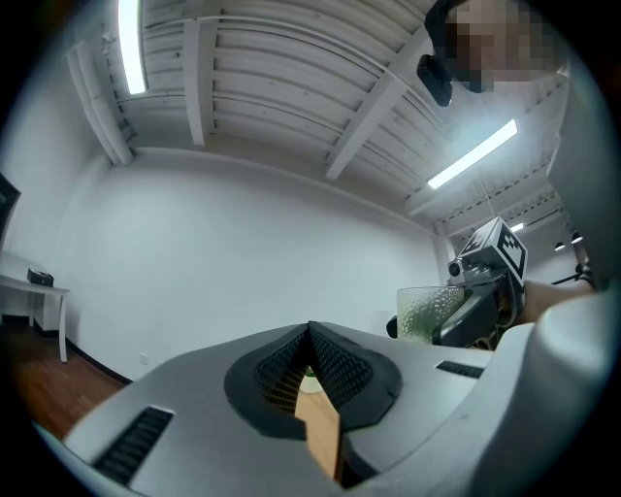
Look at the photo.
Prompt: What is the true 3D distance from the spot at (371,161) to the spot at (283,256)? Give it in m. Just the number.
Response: 1.61

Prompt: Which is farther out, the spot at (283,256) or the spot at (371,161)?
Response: spot at (371,161)

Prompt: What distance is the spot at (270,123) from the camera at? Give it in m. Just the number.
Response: 1.30

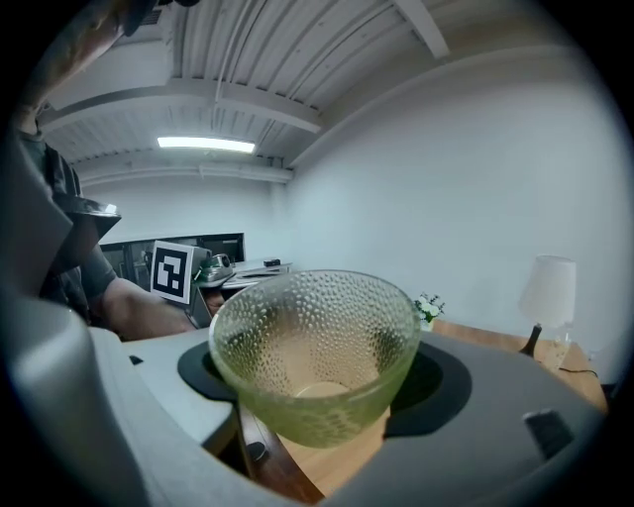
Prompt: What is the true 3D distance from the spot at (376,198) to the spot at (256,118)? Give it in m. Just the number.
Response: 1.97

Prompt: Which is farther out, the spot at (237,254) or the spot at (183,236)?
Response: spot at (237,254)

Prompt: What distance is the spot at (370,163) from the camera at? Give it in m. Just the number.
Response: 1.33

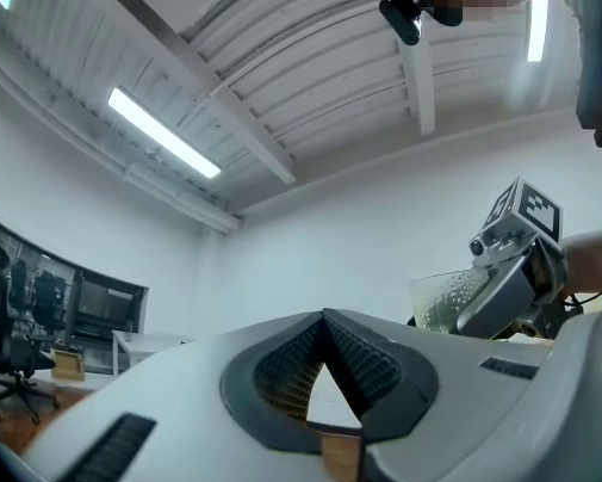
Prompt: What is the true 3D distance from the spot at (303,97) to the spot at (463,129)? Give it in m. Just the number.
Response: 1.59

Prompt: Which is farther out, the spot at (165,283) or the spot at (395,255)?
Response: spot at (165,283)

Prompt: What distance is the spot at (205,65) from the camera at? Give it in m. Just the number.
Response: 1.01

